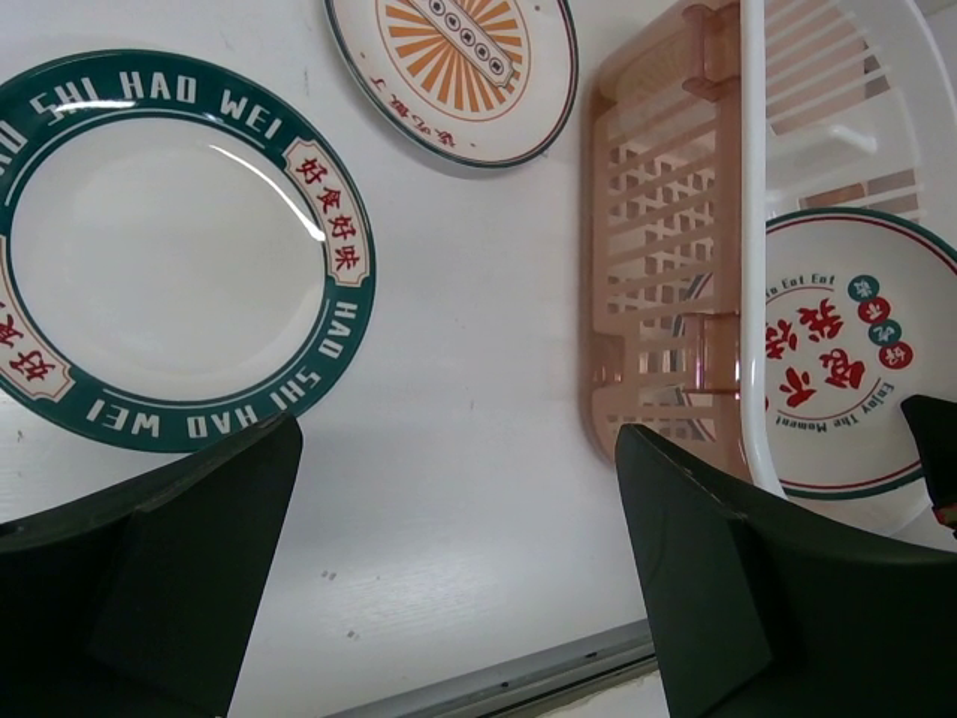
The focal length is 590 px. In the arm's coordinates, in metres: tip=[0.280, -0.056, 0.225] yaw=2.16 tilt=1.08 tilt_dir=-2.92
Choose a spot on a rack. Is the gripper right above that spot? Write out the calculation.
Rack: at (666, 240)
Where the gripper would land: (257, 420)
Gap right in the picture ≈ 0.225 m
Gap up in the picture ≈ 0.117 m
Picture right, in the arm's axes = (cos(yaw), sin(yaw)) = (cos(2.16), sin(2.16)) = (-0.556, 0.831)
Picture up, in the arm's axes = (-sin(yaw), cos(yaw)) = (-0.831, -0.556)
Move = gap right × picture right + gap up × picture up = 0.225 × (-0.556, 0.831) + 0.117 × (-0.831, -0.556) = (-0.222, 0.122) m
Target = tip + move = (0.280, -0.056) + (-0.222, 0.122) = (0.058, 0.066) m
Length of the move = √((-0.222)² + 0.122²) = 0.253 m
Lined up (within 0.02 m)? 0.253 ≥ 0.02, so no
